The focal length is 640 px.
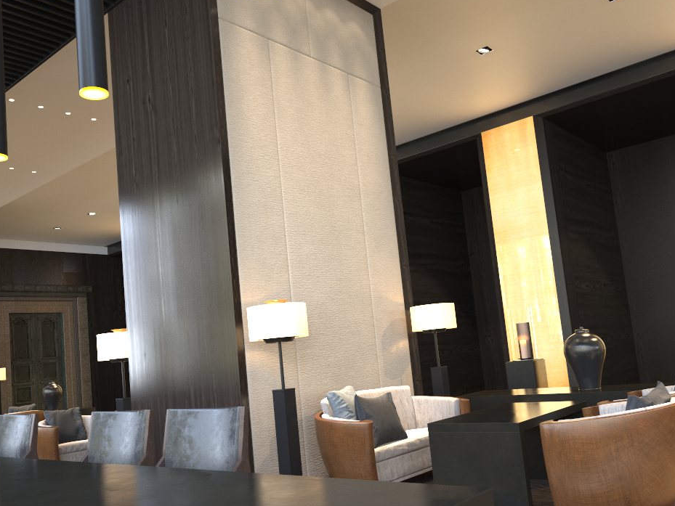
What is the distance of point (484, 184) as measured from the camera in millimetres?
10011

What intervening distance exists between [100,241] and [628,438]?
15.1m

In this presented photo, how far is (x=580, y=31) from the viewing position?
756cm

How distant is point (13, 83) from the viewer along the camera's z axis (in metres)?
6.38

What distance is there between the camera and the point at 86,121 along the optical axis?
8123 millimetres

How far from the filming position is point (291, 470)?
3845mm

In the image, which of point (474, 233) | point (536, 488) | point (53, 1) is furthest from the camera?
point (474, 233)

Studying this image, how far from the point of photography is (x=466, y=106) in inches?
374

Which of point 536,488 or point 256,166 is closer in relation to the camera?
point 536,488

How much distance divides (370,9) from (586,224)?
581 centimetres

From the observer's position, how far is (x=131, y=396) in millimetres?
4835

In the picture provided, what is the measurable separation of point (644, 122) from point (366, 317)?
7206 millimetres

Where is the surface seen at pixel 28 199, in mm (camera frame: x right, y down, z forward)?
(-5726, -995, 11907)

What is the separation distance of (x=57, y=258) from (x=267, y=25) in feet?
41.7

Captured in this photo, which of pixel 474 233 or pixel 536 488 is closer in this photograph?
pixel 536 488

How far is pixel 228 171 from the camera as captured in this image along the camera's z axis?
436cm

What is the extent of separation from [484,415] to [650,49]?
250 inches

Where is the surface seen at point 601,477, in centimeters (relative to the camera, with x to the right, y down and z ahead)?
(120, 102, 290)

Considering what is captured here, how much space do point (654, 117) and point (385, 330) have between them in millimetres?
6981

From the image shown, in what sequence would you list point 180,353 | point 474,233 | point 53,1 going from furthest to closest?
point 474,233
point 53,1
point 180,353

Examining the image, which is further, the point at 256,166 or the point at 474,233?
the point at 474,233

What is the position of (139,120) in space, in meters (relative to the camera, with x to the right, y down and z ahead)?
(-1.51, -1.02, 4.96)

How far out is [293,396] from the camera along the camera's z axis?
3.97m
